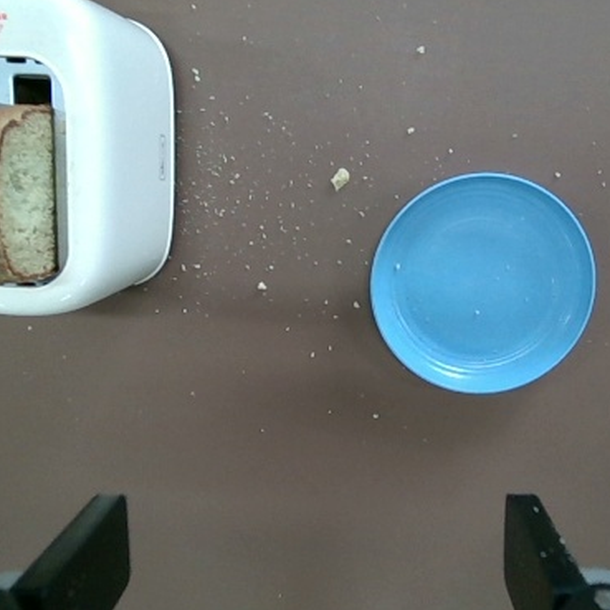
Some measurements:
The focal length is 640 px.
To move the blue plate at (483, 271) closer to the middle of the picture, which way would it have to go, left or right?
Left.

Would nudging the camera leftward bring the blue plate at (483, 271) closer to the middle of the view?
No.

